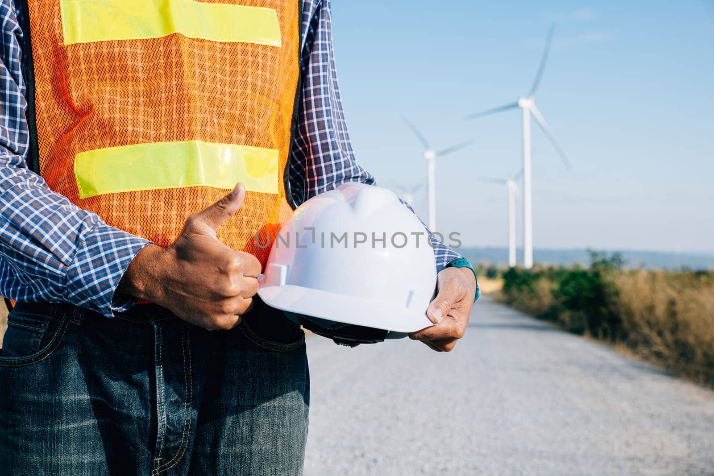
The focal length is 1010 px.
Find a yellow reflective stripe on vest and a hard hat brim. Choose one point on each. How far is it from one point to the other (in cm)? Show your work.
Yellow reflective stripe on vest: at (176, 167), depth ≈ 139.0 cm
Hard hat brim: at (343, 308), depth ≈ 138.3 cm
Gap in the image plane ≈ 30.0 cm
Depth gap = 139.0 − 138.3 = 0.7 cm
Straight-line distance = √(gap in the image plane² + depth gap²) = √(30.0² + 0.7²) = 30.0 cm
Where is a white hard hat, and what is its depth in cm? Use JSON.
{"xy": [353, 261], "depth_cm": 141.0}
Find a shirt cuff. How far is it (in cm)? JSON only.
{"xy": [102, 270], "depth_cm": 129.3}
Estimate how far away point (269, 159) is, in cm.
145.9
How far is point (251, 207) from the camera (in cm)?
143.2
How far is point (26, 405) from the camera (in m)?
1.347
